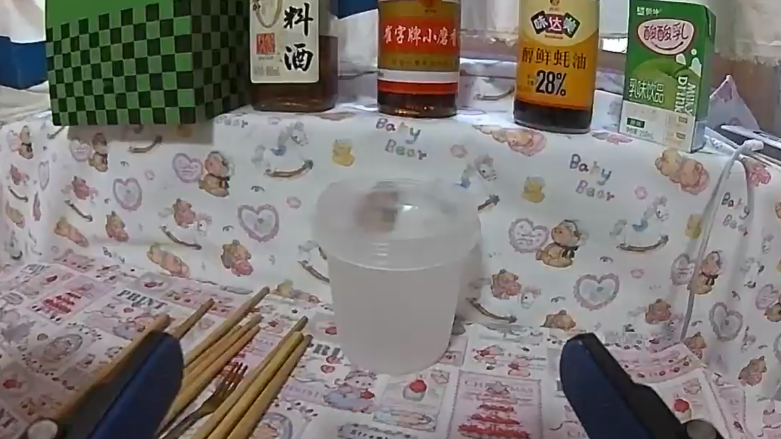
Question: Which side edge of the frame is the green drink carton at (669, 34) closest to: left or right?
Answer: right

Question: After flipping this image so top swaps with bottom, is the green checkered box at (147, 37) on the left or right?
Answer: left

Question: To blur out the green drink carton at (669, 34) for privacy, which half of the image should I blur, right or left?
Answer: right

